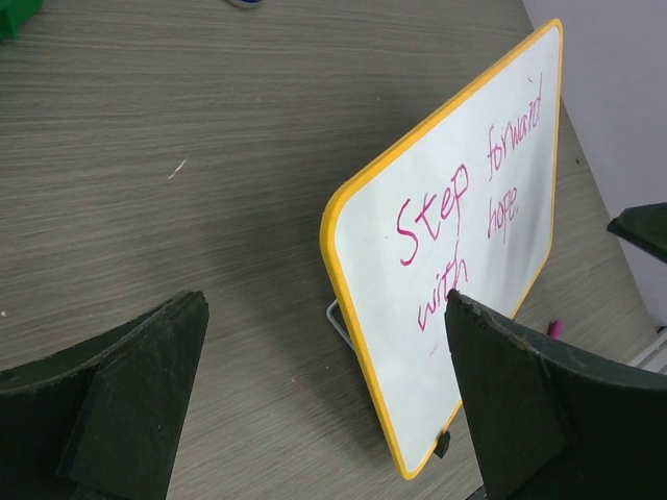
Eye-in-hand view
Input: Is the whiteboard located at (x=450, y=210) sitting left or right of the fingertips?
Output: Right
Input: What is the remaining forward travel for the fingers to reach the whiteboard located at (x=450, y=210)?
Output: 4.8in
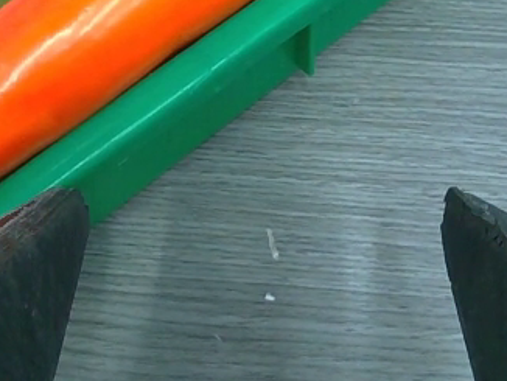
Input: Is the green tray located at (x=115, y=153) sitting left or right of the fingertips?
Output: Left
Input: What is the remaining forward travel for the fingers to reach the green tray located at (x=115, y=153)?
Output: 0.5in
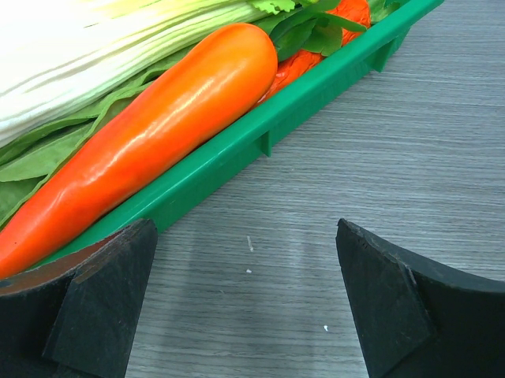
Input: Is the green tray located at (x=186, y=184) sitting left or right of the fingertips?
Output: Left
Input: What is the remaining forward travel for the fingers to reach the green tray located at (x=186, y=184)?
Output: 0.7in
